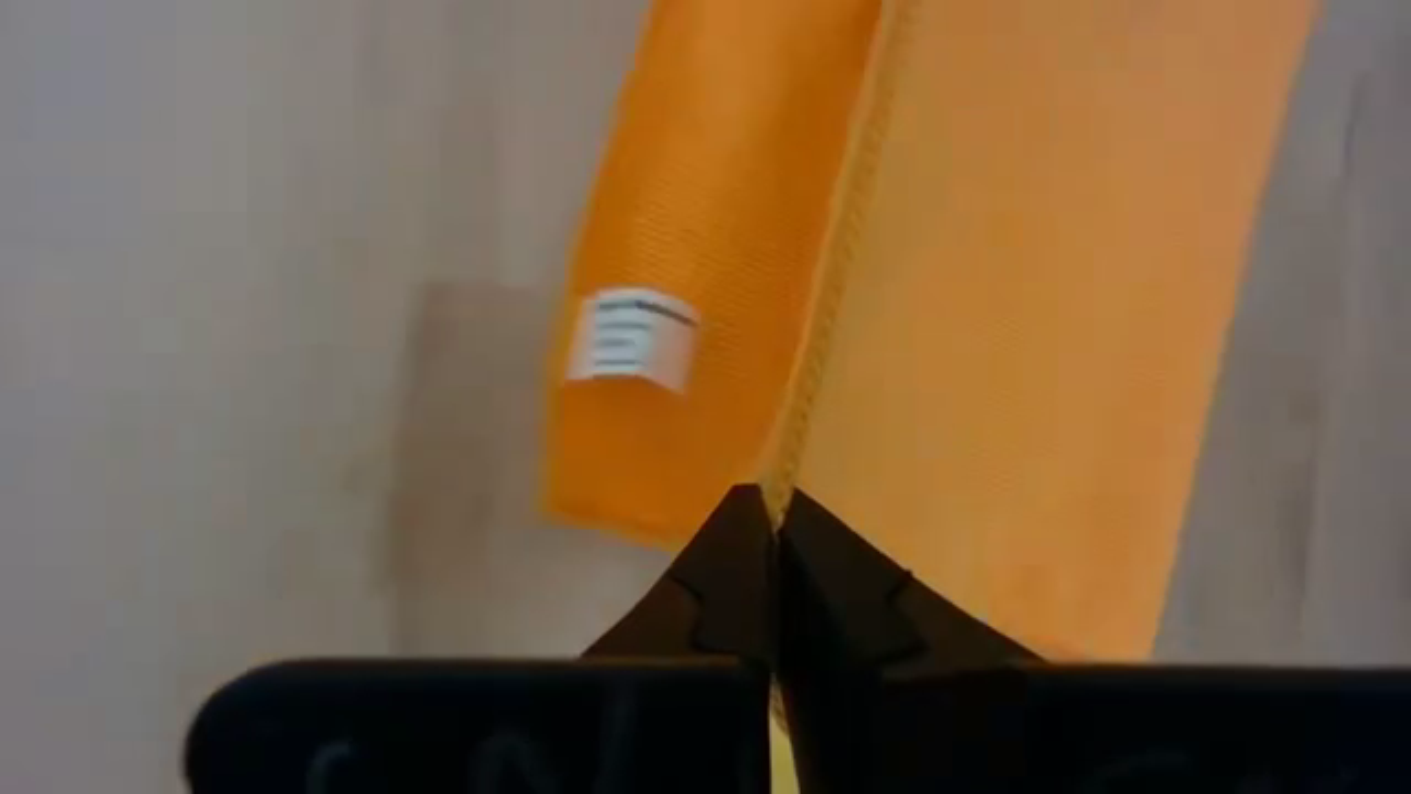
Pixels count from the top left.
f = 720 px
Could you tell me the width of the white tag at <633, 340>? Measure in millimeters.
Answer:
26 mm
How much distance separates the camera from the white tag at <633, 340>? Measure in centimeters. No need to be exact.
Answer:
16 cm
